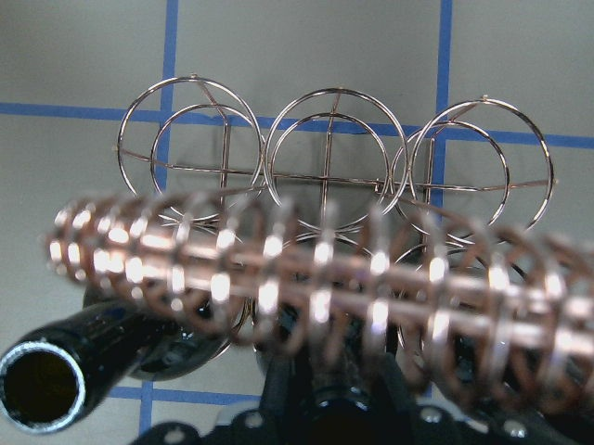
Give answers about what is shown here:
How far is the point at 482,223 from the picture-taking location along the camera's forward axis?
0.37 meters

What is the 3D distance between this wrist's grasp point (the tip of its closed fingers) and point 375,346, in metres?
0.04

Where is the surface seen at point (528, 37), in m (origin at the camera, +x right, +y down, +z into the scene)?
(0.195, -0.157, 0.367)

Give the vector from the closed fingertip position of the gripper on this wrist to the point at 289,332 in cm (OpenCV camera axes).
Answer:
(-1.6, -1.3, 2.0)

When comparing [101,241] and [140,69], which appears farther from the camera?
[140,69]

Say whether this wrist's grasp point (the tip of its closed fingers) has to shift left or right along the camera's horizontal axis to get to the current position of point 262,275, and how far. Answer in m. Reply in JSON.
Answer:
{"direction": "left", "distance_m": 0.021}

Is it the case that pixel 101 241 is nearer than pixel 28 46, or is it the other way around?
pixel 101 241

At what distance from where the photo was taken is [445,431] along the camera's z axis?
0.10 m

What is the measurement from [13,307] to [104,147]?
0.16m

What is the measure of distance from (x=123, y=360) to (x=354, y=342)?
0.07 metres

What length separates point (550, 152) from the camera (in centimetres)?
36.7

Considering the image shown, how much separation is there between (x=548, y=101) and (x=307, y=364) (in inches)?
13.59

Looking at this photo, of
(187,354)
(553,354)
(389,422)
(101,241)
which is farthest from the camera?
(187,354)

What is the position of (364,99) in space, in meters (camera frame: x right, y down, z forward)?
(0.053, -0.103, 0.367)

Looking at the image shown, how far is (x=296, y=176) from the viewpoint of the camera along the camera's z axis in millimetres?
364

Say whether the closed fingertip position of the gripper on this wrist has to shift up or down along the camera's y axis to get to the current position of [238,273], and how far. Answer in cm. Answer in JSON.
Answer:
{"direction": "up", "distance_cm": 4.5}

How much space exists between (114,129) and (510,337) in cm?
34.7

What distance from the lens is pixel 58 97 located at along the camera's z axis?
0.37 m

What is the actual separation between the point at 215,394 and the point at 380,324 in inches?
11.54

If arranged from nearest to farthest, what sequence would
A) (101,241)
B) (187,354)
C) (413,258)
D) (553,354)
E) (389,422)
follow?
(389,422) → (553,354) → (101,241) → (187,354) → (413,258)

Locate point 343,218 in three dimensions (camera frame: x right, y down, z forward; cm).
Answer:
(3.5, -0.1, 36.7)

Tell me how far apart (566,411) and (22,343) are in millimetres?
181

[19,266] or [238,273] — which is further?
[19,266]

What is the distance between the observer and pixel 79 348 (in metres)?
0.12

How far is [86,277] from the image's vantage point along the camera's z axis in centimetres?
15.7

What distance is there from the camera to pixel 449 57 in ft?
1.21

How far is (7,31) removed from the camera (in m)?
0.37
